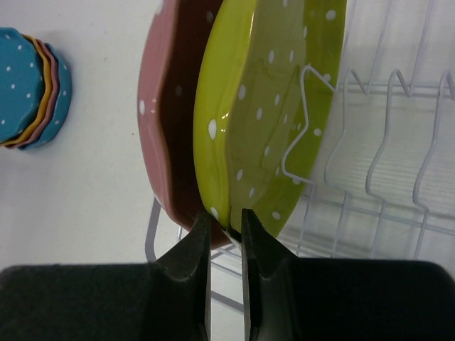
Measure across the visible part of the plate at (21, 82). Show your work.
Real span: about 15.6 cm
Opposite edges: (22, 36), (22, 131)
Span in the image = 131 - 36 = 95 px
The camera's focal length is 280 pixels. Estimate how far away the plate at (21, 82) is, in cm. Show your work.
Distance = focal length * real span / span in the image = 280 * 15.6 / 95 = 46.0 cm
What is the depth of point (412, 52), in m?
0.242
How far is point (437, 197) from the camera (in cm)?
22.5
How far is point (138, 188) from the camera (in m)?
0.382
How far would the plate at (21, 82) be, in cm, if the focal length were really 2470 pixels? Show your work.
Distance = focal length * real span / span in the image = 2470 * 15.6 / 95 = 405.6 cm
